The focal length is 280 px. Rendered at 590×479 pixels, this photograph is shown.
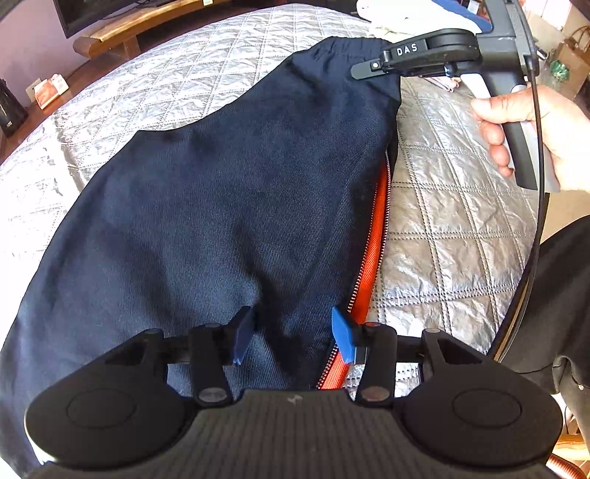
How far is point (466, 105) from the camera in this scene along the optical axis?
30.5cm

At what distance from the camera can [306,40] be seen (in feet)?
1.247

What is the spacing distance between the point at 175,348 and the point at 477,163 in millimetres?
316

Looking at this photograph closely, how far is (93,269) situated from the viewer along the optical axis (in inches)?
6.61

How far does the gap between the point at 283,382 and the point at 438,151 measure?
0.851 ft

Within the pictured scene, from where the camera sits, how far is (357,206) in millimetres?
181

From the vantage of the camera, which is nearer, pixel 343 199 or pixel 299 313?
pixel 299 313

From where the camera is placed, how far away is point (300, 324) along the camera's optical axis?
153mm

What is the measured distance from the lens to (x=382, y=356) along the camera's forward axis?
7.9 centimetres

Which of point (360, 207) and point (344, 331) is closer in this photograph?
point (344, 331)

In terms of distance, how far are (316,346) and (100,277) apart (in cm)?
15.9

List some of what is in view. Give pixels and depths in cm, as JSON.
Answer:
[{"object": "navy jacket", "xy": [221, 206], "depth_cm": 18.7}, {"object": "orange zipper strip", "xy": [369, 258], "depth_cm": 17.0}]

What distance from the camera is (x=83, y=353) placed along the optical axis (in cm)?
14.4

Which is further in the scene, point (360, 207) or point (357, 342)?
point (360, 207)

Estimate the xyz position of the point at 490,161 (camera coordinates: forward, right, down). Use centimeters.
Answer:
(24.5, 22.9, -10.3)

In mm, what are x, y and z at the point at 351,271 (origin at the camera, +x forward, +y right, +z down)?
(165, 36, 13)

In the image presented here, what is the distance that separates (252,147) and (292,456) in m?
0.212

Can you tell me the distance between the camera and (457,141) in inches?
10.11
